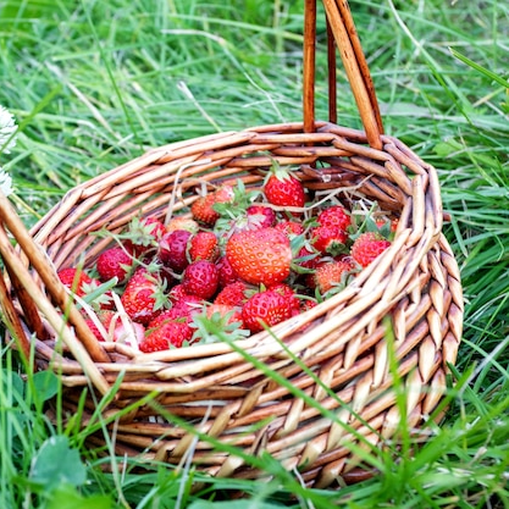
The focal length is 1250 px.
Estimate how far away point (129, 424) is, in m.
0.504
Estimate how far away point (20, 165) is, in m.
0.784
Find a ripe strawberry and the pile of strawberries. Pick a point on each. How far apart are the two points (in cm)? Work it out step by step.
Ripe strawberry: at (260, 255), depth ≈ 56.6 cm
Pile of strawberries: at (225, 265), depth ≈ 59.5 cm
Difference across the image ≈ 1.4 cm
Depth difference = 59.5 - 56.6 = 2.9 cm
Total distance = √(difference across the image² + depth difference²) = √(1.4² + 2.9²) = 3.2 cm
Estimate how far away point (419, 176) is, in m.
0.548
